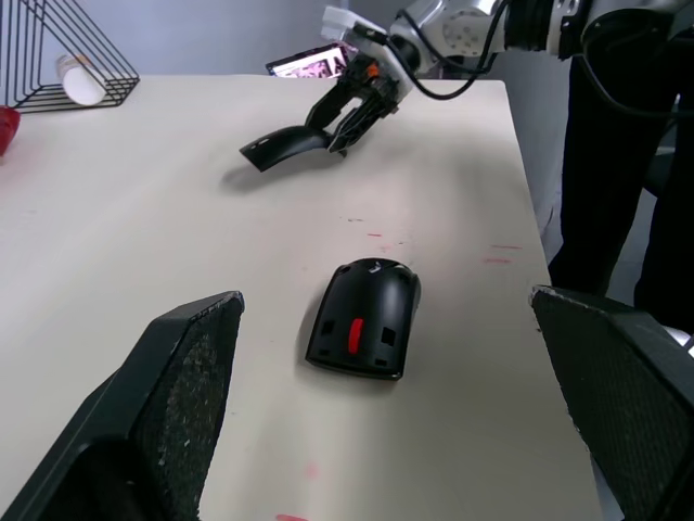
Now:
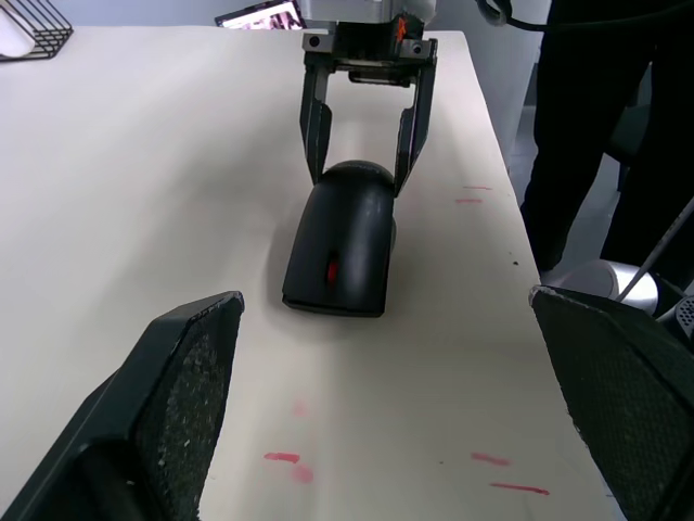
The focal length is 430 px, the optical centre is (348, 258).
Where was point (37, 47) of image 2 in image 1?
[106, 95]
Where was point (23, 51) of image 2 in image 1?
[94, 100]
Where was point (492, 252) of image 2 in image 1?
[517, 318]
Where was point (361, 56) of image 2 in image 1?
moved
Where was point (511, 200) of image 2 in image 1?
[540, 259]
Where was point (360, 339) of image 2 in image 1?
[378, 402]
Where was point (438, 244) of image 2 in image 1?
[463, 307]
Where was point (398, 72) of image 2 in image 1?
moved
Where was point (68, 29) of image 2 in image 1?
[135, 78]
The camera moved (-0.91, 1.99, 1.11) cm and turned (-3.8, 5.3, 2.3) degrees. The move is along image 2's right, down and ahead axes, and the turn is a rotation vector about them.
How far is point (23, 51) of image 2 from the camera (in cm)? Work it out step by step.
Same point in image 1: (94, 100)
Lens distortion: too large to triangulate
Depth: about 63.7 cm
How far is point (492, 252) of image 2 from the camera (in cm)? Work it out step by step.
Same point in image 1: (517, 318)
Lens distortion: small
Corrected for the turn = (517, 318) rotated by (3.8, -5.3, -2.3) degrees = (473, 282)
Parallax in y = 282 - 252 = 30 px
Pixels from centre = 282 - 258 = 24 px
Depth = (focal length * move down - pixels from centre * move ahead) / parallax = (430 * 1.99 - 24 * 1.11) / 30 = (855.7 - 26.64) / 30 = 829.06 / 30 = 27.6 cm
